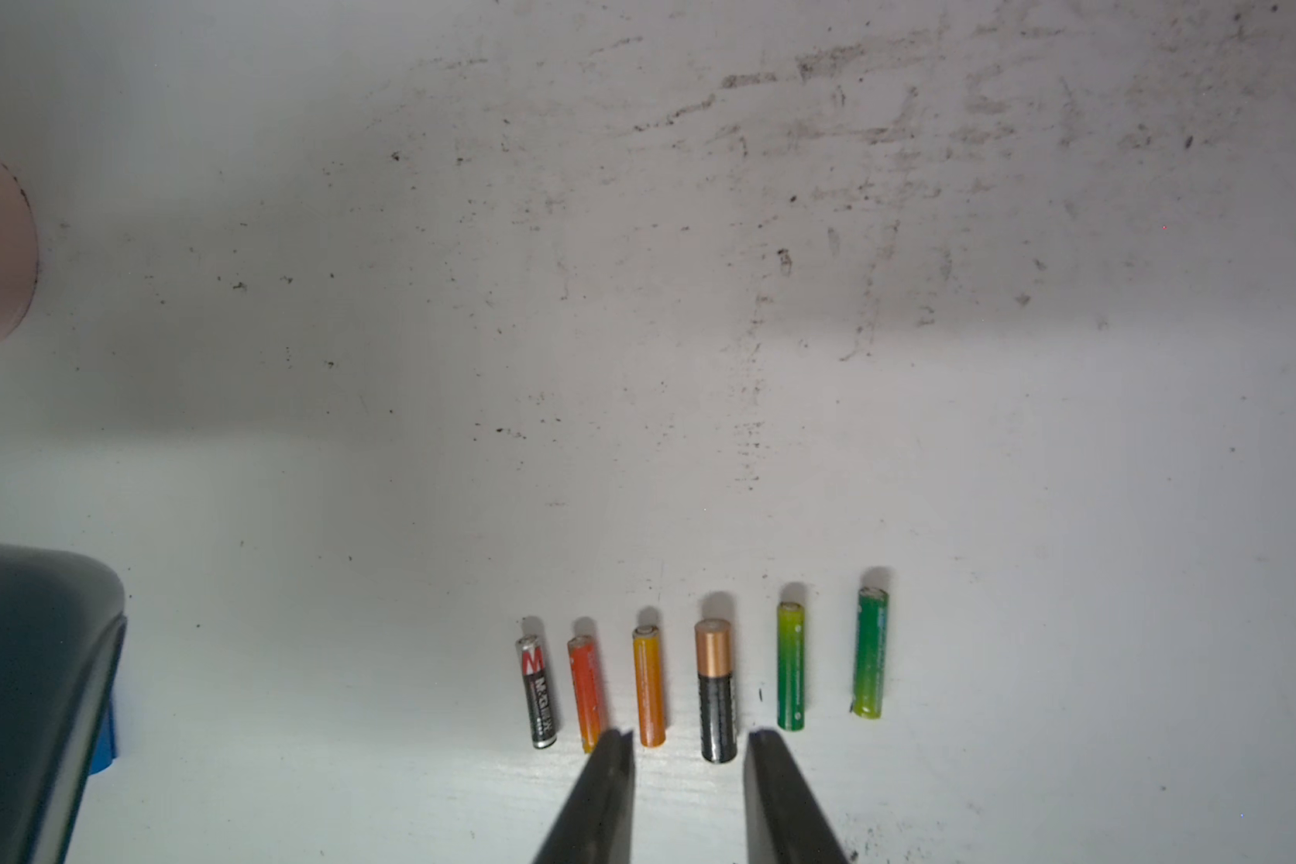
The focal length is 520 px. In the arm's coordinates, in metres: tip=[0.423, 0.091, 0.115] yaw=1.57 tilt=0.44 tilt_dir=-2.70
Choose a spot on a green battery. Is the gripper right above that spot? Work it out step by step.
Green battery: at (873, 598)
Spot straight below the gripper: (731, 583)
Error right in the image ≈ 0.051 m
Error up in the image ≈ 0.000 m
Image right, in the arm's axes = (cos(yaw), sin(yaw)) = (cos(1.57), sin(1.57)) = (0.001, 1.000)
Image up, in the arm's axes = (-sin(yaw), cos(yaw)) = (-1.000, 0.001)
Move = error right × image right + error up × image up = 0.051 × (0.001, 1.000) + 0.000 × (-1.000, 0.001) = (0.000, 0.051) m
Goal = tip + move = (0.423, 0.091) + (0.000, 0.051) = (0.423, 0.142) m
Distance to move = √(0.000² + 0.051²) = 0.051 m
Lined up (within 0.02 m)? 0.051 ≥ 0.02, so no
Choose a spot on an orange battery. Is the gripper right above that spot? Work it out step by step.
Orange battery: at (646, 637)
Spot straight below the gripper: (731, 583)
Error right in the image ≈ -0.032 m
Error up in the image ≈ -0.020 m
Image right, in the arm's axes = (cos(yaw), sin(yaw)) = (cos(1.57), sin(1.57)) = (0.001, 1.000)
Image up, in the arm's axes = (-sin(yaw), cos(yaw)) = (-1.000, 0.001)
Move = error right × image right + error up × image up = -0.032 × (0.001, 1.000) + (-0.020) × (-1.000, 0.001) = (0.020, -0.032) m
Goal = tip + move = (0.423, 0.091) + (0.020, -0.032) = (0.443, 0.059) m
Distance to move = √(0.020² + (-0.032)²) = 0.038 m
Lined up (within 0.02 m)? 0.038 ≥ 0.02, so no
